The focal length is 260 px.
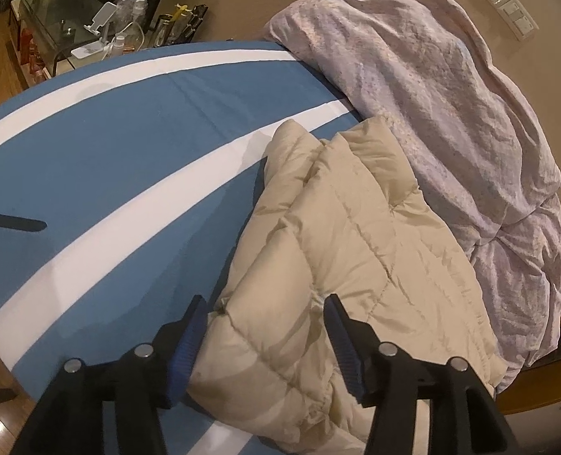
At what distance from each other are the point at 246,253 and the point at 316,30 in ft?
1.400

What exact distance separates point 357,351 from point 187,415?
4.17 inches

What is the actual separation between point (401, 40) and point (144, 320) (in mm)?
517

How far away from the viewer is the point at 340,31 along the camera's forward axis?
339 mm

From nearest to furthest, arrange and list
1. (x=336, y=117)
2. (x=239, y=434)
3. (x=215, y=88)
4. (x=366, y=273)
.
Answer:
(x=239, y=434) → (x=366, y=273) → (x=215, y=88) → (x=336, y=117)

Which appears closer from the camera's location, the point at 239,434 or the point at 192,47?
the point at 239,434

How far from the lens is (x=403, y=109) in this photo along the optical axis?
15.05 inches

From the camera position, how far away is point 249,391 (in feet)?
0.319

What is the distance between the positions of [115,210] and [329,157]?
0.486ft

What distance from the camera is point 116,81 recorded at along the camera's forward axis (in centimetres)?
16.4

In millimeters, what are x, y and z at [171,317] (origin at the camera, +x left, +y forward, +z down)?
(61, 129, 50)

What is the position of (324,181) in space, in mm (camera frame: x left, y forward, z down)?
(-28, 158, -29)

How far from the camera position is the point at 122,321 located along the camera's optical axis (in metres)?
0.112

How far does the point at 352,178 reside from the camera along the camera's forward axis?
0.184 m

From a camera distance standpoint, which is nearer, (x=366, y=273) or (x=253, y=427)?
(x=253, y=427)

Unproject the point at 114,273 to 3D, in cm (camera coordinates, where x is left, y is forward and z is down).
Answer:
(9.2, 11.9, 2.5)

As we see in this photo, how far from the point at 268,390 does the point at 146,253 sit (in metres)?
0.101

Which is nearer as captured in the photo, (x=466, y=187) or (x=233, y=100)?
(x=233, y=100)

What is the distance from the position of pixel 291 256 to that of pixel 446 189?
41.7 cm

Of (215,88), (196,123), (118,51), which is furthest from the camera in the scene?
(118,51)

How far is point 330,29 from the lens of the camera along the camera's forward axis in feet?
1.119

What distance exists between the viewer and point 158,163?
0.531ft

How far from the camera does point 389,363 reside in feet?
0.214
